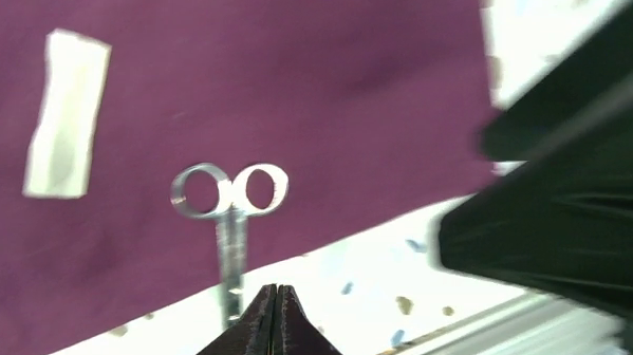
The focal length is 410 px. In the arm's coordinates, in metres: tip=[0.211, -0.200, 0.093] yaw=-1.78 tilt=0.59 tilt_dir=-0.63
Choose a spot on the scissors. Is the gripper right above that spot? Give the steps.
Scissors: at (233, 210)
Where the gripper would land: (243, 221)
Offset right in the picture ≈ -0.005 m
Offset up in the picture ≈ 0.006 m
Picture right, in the arm's axes = (cos(yaw), sin(yaw)) = (cos(-1.78), sin(-1.78)) = (-0.208, -0.978)
Picture up, in the arm's axes = (-sin(yaw), cos(yaw)) = (0.978, -0.208)
Move = offset right × picture right + offset up × picture up = -0.005 × (-0.208, -0.978) + 0.006 × (0.978, -0.208) = (0.007, 0.004) m
New position = tip + move = (0.211, -0.200) + (0.007, 0.004) = (0.218, -0.196) m
Distance to move = √(0.007² + 0.004²) = 0.008 m
Lined up (within 0.02 m)? 0.008 < 0.02, so yes
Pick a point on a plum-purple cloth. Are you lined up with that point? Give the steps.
Plum-purple cloth: at (340, 75)
Where the gripper would land: (243, 221)
Offset right in the picture ≈ 0.054 m
Offset up in the picture ≈ 0.076 m
Picture right, in the arm's axes = (cos(yaw), sin(yaw)) = (cos(-1.78), sin(-1.78)) = (-0.208, -0.978)
Picture up, in the arm's axes = (-sin(yaw), cos(yaw)) = (0.978, -0.208)
Move = offset right × picture right + offset up × picture up = 0.054 × (-0.208, -0.978) + 0.076 × (0.978, -0.208) = (0.063, -0.069) m
New position = tip + move = (0.211, -0.200) + (0.063, -0.069) = (0.274, -0.269) m
Distance to move = √(0.063² + (-0.069)²) = 0.093 m
Lined up (within 0.02 m)? 0.093 ≥ 0.02, so no
